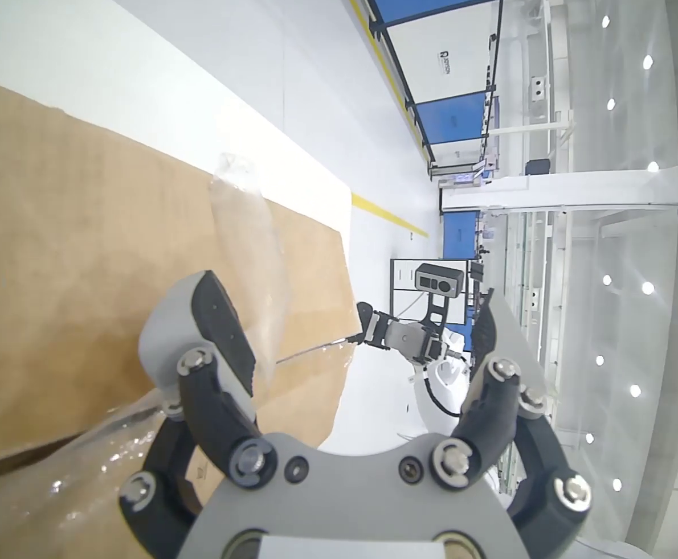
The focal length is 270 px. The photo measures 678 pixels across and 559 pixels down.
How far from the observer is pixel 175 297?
9.2cm

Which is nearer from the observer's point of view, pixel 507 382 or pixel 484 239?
pixel 507 382

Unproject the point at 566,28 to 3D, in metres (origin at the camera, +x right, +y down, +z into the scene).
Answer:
(4.070, -4.550, 4.158)

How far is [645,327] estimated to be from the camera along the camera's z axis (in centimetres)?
385.3

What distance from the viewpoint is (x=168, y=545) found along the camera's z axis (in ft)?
0.192

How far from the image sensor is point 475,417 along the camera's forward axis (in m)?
0.069

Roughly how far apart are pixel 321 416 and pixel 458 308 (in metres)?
2.910

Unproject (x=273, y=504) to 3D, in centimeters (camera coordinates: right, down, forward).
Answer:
(-1.3, 4.6, 5.4)

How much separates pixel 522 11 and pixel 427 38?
3569 mm

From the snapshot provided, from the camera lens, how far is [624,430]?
409.2cm

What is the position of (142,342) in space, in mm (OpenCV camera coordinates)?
(-60, 20, 84)

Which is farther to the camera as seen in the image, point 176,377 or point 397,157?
point 397,157

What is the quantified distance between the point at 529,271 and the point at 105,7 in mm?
6953

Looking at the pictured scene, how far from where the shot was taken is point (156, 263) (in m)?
0.128

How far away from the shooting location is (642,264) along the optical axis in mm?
3966

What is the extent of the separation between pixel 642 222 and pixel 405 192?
414.2 centimetres

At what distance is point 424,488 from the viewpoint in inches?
2.16

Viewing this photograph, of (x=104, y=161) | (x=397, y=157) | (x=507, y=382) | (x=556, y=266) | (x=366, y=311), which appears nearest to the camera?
(x=507, y=382)

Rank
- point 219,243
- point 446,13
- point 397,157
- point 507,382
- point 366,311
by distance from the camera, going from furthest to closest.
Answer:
point 397,157
point 446,13
point 366,311
point 219,243
point 507,382

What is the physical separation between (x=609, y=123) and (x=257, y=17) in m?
5.934

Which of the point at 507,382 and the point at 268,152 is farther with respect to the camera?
the point at 268,152

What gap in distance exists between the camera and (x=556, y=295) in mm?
5258

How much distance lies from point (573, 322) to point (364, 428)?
5159 millimetres
